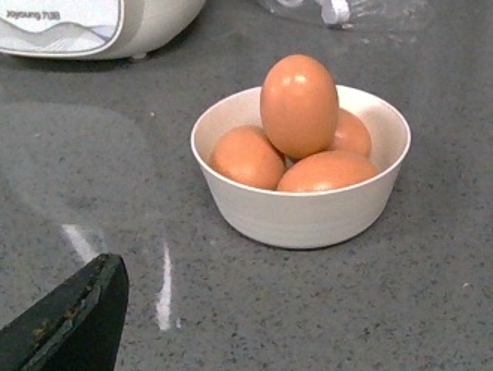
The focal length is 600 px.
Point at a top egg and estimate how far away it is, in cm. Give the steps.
Location: (299, 92)
Endpoints: (299, 54), (299, 157)
Apparent size = 157 - 54 = 103 px
Physical size ≈ 5.4 cm
Distance from the camera = focal length · physical size / apparent size = 600 · 5.4 / 103 = 31.5 cm
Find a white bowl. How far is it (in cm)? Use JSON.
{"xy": [299, 220], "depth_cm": 28.8}
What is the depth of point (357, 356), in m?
0.251
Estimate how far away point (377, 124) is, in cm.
35.2
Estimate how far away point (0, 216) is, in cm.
33.5
